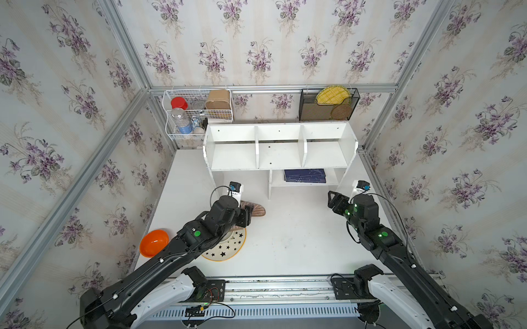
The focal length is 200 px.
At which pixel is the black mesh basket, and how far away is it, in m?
(310, 110), 0.974 m
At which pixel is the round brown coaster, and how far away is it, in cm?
(341, 111), 98.9 cm
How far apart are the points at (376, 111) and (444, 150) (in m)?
0.393
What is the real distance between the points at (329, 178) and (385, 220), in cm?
33.2
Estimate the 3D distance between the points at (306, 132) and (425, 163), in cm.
54.3
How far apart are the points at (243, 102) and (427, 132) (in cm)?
85.4
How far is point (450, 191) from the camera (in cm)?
76.2
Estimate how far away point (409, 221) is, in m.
0.948
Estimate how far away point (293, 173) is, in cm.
91.6
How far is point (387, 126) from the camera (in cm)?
109.2
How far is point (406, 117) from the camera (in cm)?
96.7
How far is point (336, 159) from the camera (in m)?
0.846
